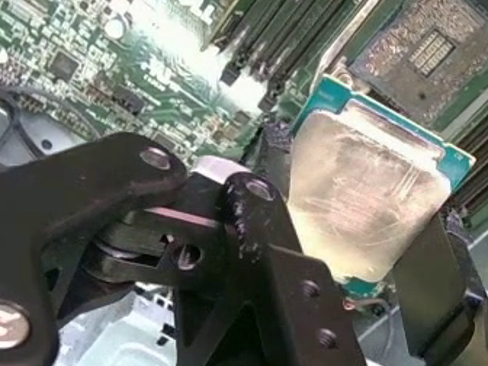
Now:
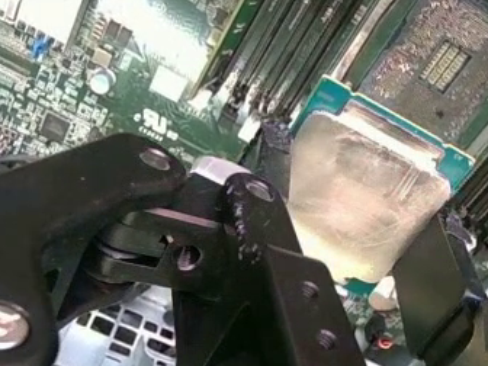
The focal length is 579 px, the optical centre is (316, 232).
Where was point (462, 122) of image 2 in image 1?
[440, 106]
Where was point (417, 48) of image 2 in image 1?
[409, 33]
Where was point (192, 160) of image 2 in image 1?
[190, 113]
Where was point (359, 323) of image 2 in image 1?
hidden
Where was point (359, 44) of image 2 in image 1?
[357, 23]
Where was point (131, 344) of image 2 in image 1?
hidden
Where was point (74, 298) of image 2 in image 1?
on the gripper
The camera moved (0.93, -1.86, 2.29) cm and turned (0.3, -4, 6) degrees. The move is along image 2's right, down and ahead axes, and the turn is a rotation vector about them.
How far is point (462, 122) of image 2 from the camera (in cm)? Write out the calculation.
In image 1: (440, 106)
Lens distortion: small
With the camera's turn undone = (440, 106) rotated by (-0.3, 4, -6) degrees = (469, 92)
Disparity in y = 92 - 122 = -30 px
Pixels from centre = 92 - 232 = -140 px
Depth = (focal length * move down - pixels from centre * move ahead) / disparity = (579 * (-1.86) - (-140) * 2.29) / (-30) = (-1076.94 - (-320.6)) / (-30) = -756.34 / (-30) = 25.2 cm
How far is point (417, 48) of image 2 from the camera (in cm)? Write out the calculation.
In image 1: (409, 33)
Lens distortion: small
With the camera's turn undone = (409, 33) rotated by (-0.3, 4, -6) degrees = (429, 23)
Disparity in y = 23 - 48 = -25 px
Pixels from centre = 23 - 232 = -209 px
Depth = (focal length * move down - pixels from centre * move ahead) / disparity = (579 * (-1.86) - (-209) * 2.29) / (-25) = (-1076.94 - (-478.61)) / (-25) = -598.33 / (-25) = 23.9 cm
